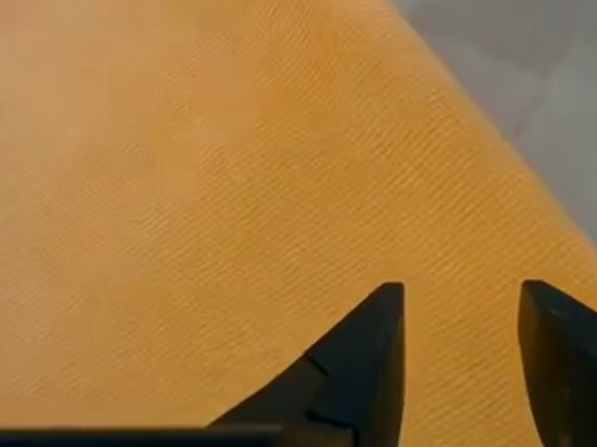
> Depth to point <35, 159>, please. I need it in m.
Roughly 0.212 m.
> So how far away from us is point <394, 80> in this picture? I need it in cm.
Looks like 17.0 cm.
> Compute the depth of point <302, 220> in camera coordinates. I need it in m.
0.172 m, roughly.
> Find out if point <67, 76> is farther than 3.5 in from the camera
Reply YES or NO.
YES.
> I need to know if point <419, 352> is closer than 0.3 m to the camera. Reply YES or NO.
YES.
